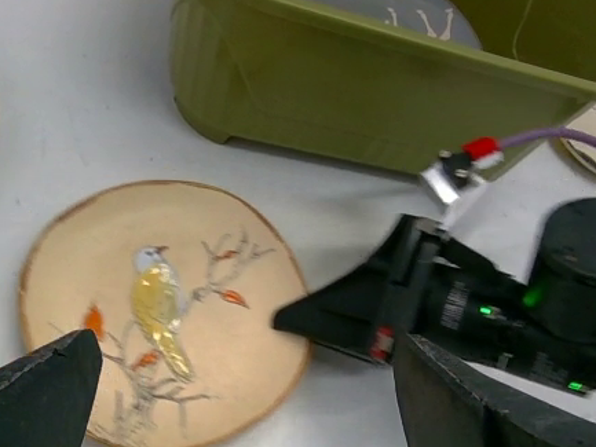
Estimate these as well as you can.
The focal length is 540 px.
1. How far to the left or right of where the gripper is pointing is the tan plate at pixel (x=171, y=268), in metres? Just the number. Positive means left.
0.063
